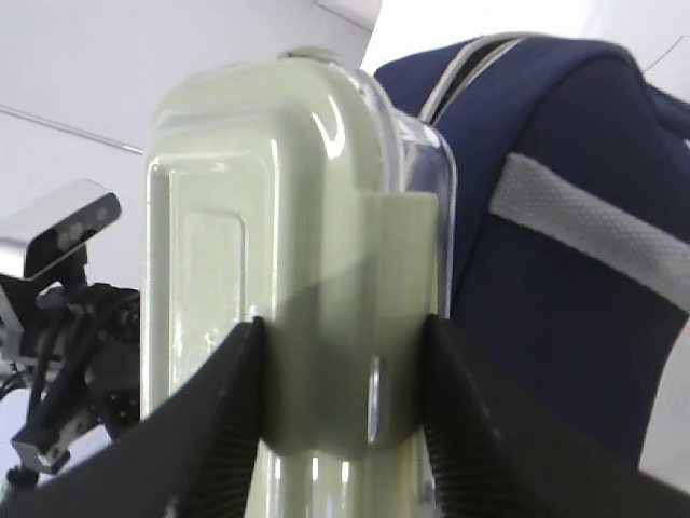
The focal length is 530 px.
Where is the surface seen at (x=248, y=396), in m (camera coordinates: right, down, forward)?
(-0.018, 0.028, 0.094)

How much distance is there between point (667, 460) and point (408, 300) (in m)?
0.285

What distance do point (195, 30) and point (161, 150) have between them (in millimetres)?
1076

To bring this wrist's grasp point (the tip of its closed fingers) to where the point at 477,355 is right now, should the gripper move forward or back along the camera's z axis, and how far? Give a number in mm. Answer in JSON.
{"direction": "back", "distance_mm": 24}

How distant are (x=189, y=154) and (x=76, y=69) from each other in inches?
42.28

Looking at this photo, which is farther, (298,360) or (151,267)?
(151,267)

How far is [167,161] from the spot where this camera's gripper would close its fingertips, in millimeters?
64

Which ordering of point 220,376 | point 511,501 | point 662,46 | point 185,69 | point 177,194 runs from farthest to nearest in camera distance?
point 185,69
point 662,46
point 177,194
point 220,376
point 511,501

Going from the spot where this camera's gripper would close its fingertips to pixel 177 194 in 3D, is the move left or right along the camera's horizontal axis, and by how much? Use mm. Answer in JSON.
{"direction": "left", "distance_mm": 42}

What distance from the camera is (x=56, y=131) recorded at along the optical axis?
3.410 feet

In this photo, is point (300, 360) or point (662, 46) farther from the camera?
point (662, 46)

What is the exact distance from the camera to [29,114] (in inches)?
40.07

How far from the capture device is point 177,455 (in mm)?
68

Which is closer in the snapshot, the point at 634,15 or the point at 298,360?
the point at 298,360

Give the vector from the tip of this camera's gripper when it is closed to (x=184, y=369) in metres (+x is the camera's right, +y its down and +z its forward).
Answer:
(-0.041, 0.009, 0.018)

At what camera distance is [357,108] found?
0.332 ft

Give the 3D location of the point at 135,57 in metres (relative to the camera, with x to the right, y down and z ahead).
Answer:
(-0.424, -0.362, 1.065)

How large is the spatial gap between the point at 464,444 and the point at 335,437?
1.09 inches

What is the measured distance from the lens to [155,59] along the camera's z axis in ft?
3.542

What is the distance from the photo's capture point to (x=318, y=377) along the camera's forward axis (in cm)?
10.3

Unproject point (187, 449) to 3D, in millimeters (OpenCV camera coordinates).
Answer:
(-21, 28, 70)

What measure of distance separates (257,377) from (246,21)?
1.154m

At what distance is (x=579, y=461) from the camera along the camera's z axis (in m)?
0.067

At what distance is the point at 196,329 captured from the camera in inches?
5.25

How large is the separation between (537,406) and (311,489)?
5.1cm

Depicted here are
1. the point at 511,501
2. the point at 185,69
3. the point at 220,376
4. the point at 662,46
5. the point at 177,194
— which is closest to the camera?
the point at 511,501

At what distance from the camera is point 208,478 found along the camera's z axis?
6.8 cm
